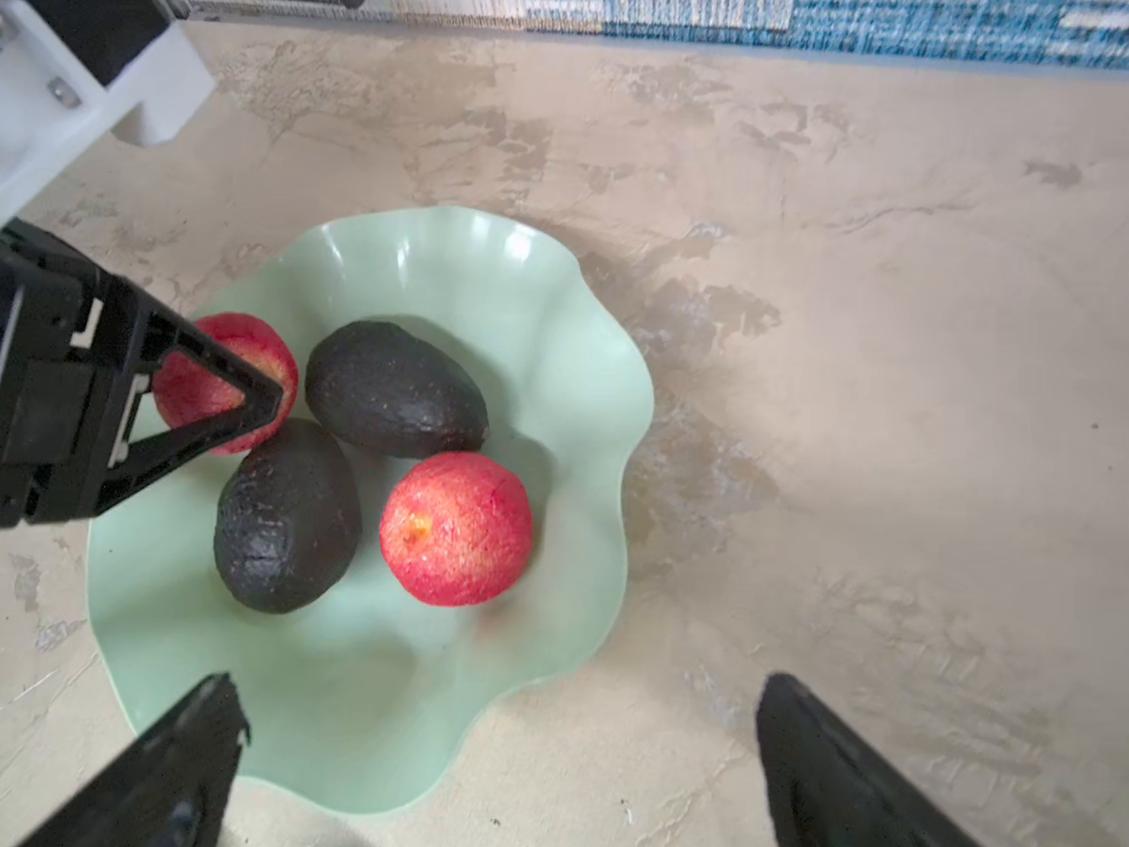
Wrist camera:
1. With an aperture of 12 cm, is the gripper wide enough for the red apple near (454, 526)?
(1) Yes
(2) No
1
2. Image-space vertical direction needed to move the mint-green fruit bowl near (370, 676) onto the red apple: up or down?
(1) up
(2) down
1
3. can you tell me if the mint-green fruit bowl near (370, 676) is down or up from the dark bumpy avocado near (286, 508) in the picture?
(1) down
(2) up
1
